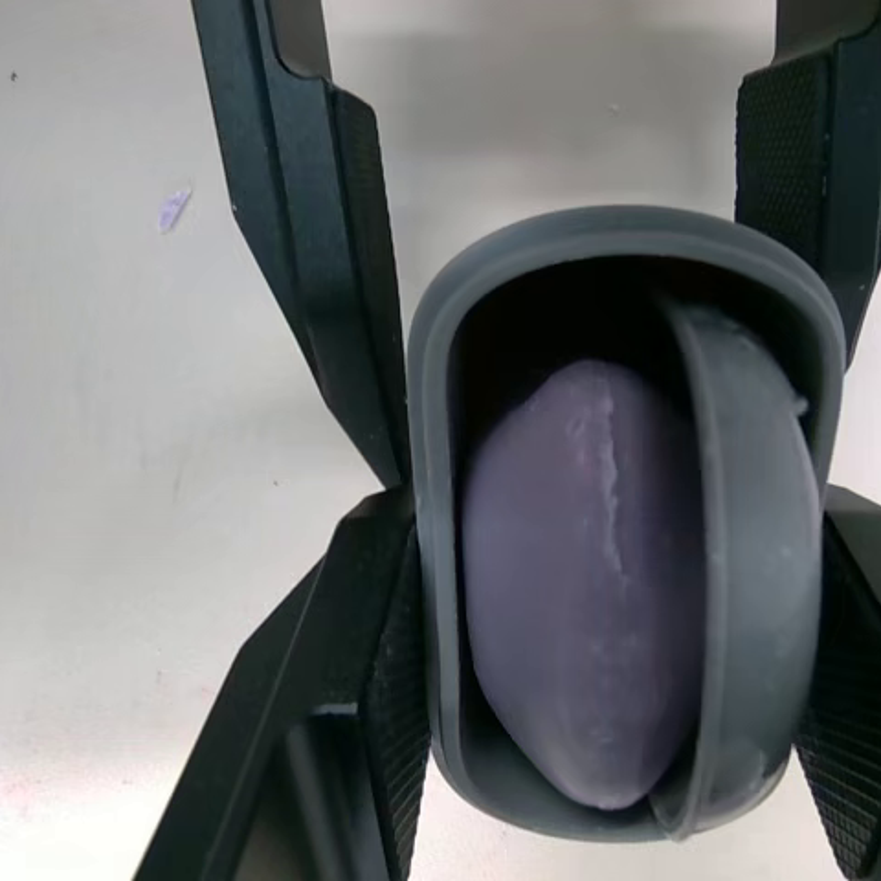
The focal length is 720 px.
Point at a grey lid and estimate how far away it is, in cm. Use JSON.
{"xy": [735, 553], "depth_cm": 5.8}
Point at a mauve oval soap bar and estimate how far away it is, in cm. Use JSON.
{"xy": [569, 571], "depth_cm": 5.9}
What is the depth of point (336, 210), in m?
0.082
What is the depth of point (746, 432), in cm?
6.0
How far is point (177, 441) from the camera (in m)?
0.147
